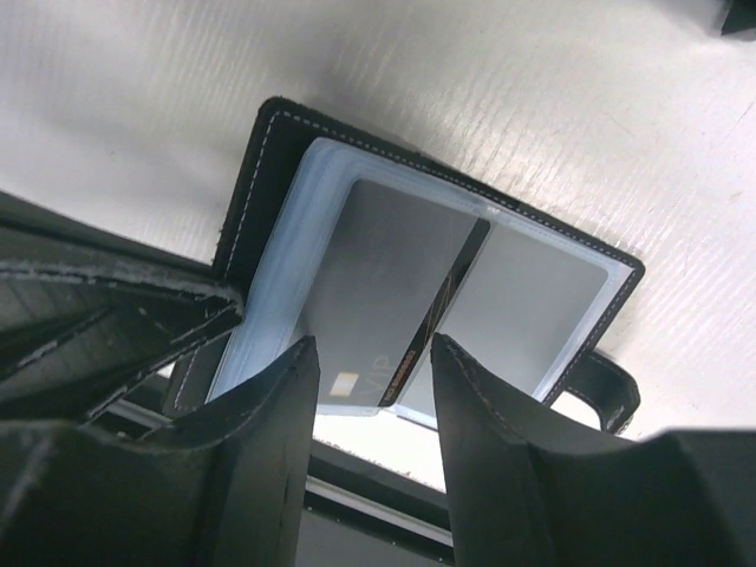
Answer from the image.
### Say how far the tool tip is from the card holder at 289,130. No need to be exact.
0.07 metres

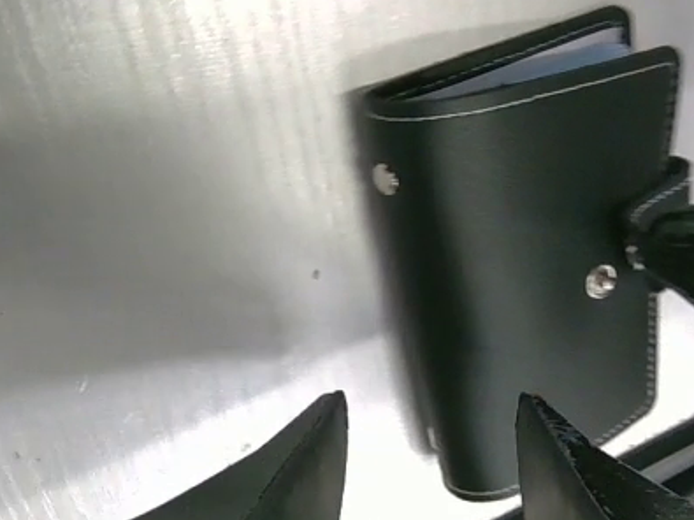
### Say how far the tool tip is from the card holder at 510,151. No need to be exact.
0.06 metres

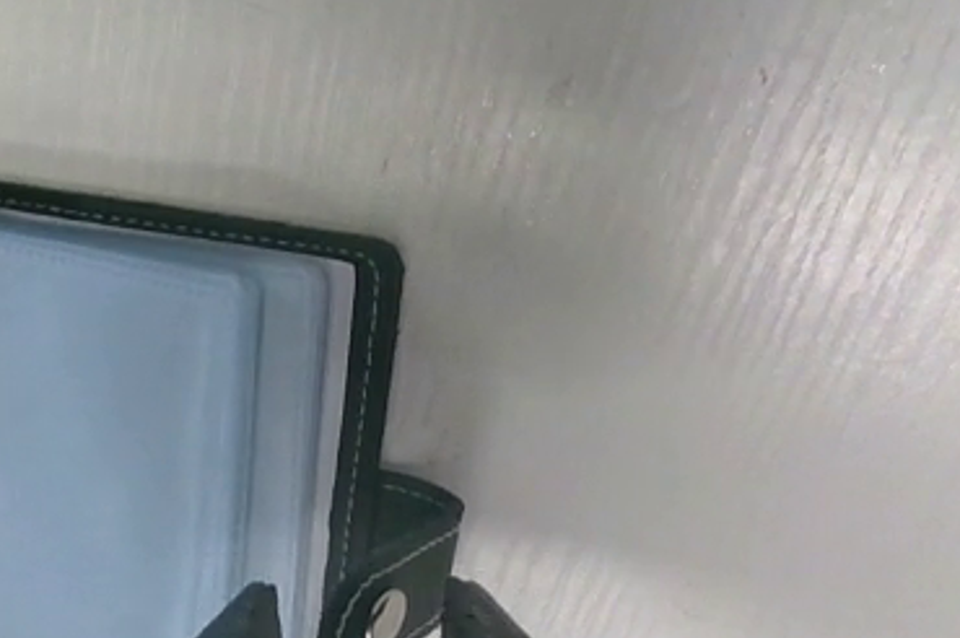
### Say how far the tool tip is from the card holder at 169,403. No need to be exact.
0.06 metres

